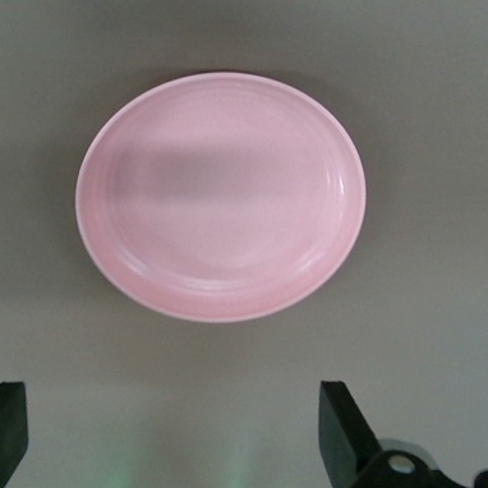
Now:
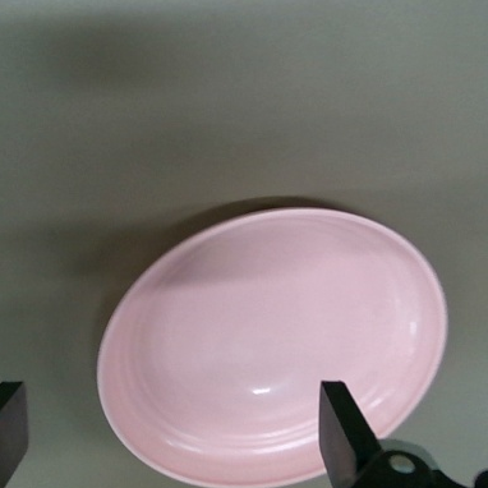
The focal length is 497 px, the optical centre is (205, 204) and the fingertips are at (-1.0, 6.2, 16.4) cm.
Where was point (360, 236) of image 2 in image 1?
[301, 113]
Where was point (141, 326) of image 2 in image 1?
[115, 165]
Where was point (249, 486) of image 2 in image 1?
[211, 318]
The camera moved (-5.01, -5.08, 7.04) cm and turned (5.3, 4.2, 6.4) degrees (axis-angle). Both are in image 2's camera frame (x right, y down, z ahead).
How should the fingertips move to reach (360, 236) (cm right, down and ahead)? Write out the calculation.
In image 1: (301, 113)
Lens distortion: small
With the camera's turn undone = (301, 113) rotated by (-5.3, -4.2, -6.4) degrees = (255, 153)
Parallax in x = 255 - 360 = -105 px
Pixels from centre = 255 - 205 = 50 px
Depth = (focal length * move right - pixels from centre * move ahead) / parallax = (497 * (-5.01) - 50 * 7.04) / (-105) = (-2489.97 - 352) / (-105) = -2841.97 / (-105) = 27.1 cm
Right of the camera = (x - centre x) * depth / focal length = (360 - 205) * 27.1 / 497 = 8.5 cm
Down from the camera = (y - centre y) * depth / focal length = (236 - 204) * 27.1 / 497 = 1.7 cm
Offset = (right, down, depth) - fingertips = (8.5, 1.7, 27.1) - (-1.0, 6.2, 16.4) = (9.5, -4.5, 10.7) cm
Between the fingers? no
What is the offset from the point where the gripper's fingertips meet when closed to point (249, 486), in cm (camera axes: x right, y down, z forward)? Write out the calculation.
In image 1: (211, 318)
Lens distortion: small
With the camera's turn undone = (211, 318) rotated by (-5.3, -4.2, -6.4) degrees = (190, 368)
Parallax in y = 368 - 486 = -118 px
Pixels from centre = 368 - 204 = 164 px
Depth = (focal length * move down - pixels from centre * move ahead) / parallax = (497 * (-5.08) - 164 * 7.04) / (-118) = (-2524.76 - 1154.56) / (-118) = -3679.32 / (-118) = 31.2 cm
Right of the camera ~ 2.8 cm
Down from the camera ~ 17.9 cm
Offset = (right, down, depth) - fingertips = (2.8, 17.9, 31.2) - (-1.0, 6.2, 16.4) = (3.8, 11.7, 14.8) cm
Between the fingers? no
